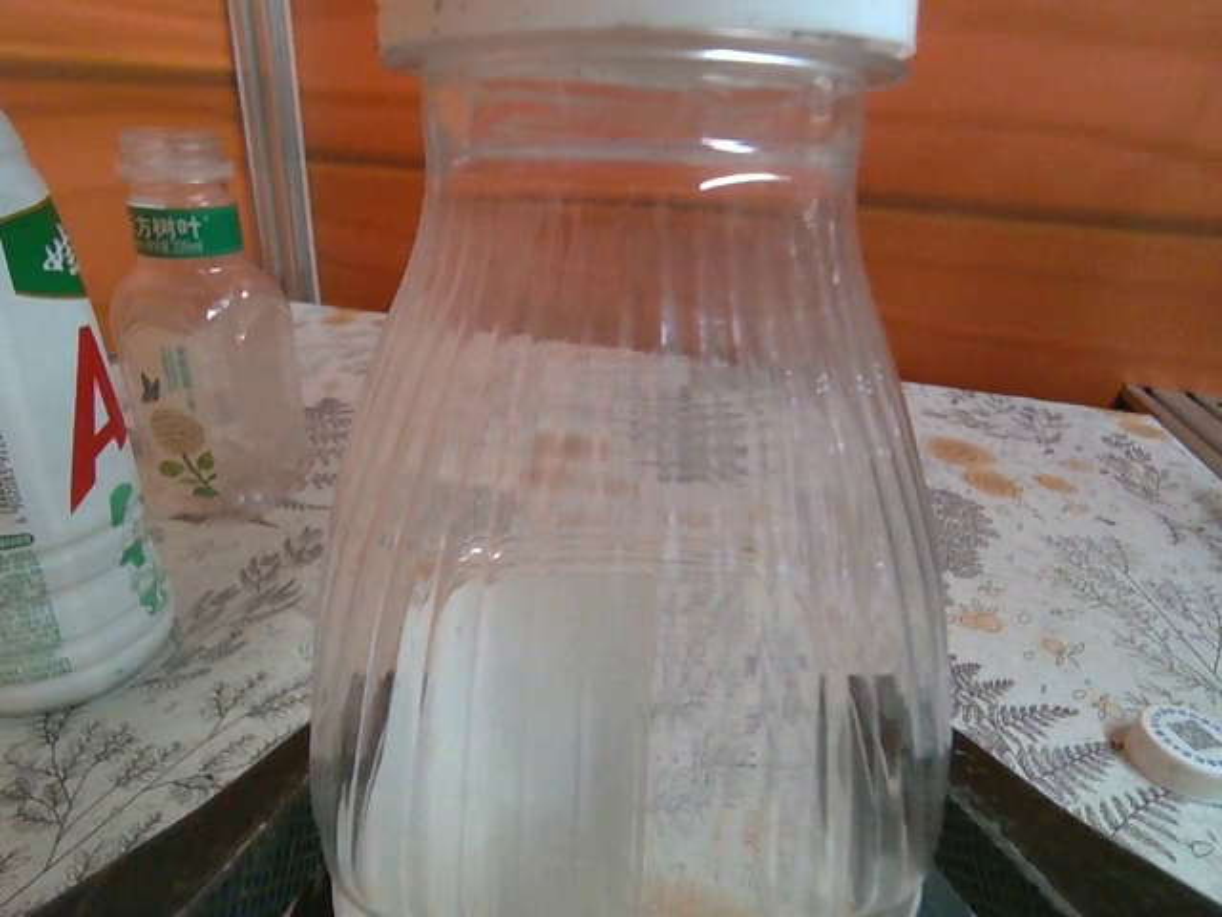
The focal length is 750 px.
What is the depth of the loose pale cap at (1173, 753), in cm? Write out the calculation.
True size ≈ 2.8 cm
Edges: (1173, 705), (1173, 791)
Apparent size = 791 − 705 = 86 px
Distance = focal length × true size / apparent size = 750 × 2.8 / 86 = 24.4 cm
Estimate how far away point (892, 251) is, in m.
0.571
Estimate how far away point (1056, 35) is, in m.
0.497
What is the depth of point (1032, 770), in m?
0.232
